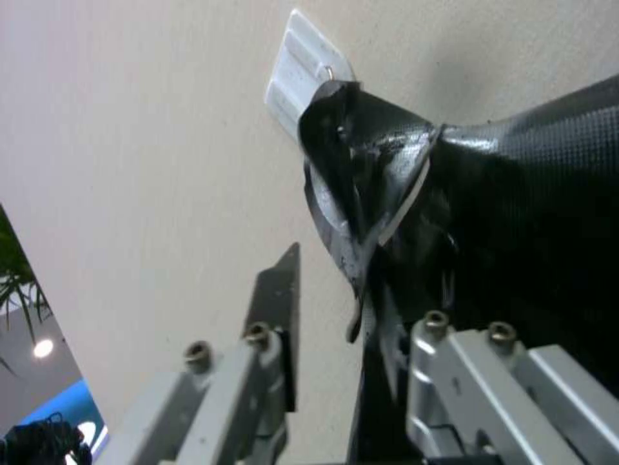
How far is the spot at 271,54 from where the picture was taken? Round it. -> Somewhere near 18 centimetres.
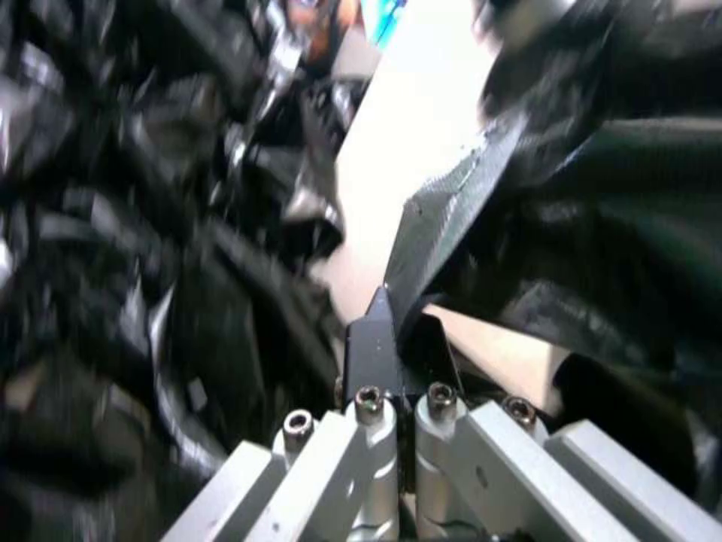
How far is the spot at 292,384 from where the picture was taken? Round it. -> Somewhere near 49 centimetres.
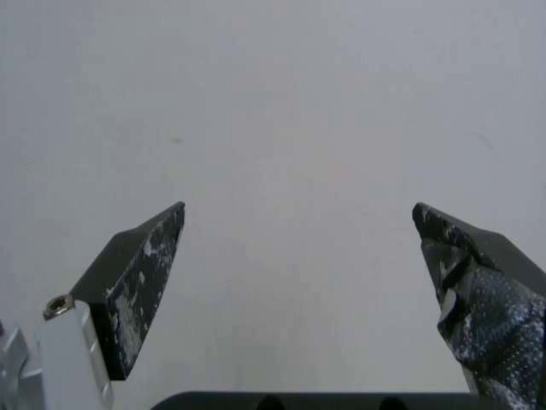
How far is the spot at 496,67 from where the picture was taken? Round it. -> Somewhere near 35 centimetres.
